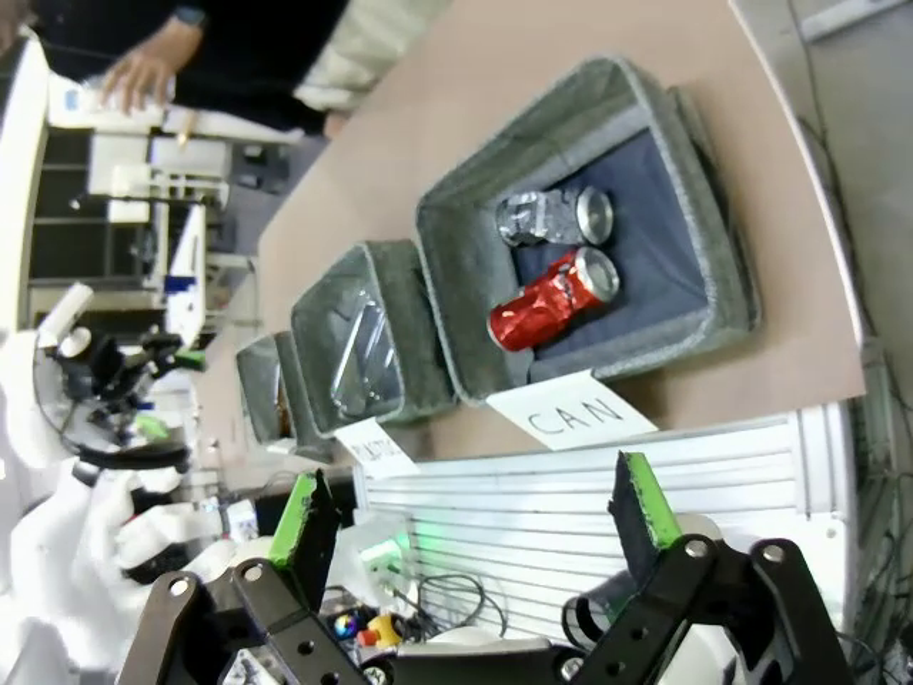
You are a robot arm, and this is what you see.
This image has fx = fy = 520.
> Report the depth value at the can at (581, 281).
42.1 cm
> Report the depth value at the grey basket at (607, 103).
39.0 cm
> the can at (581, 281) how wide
4.8 cm
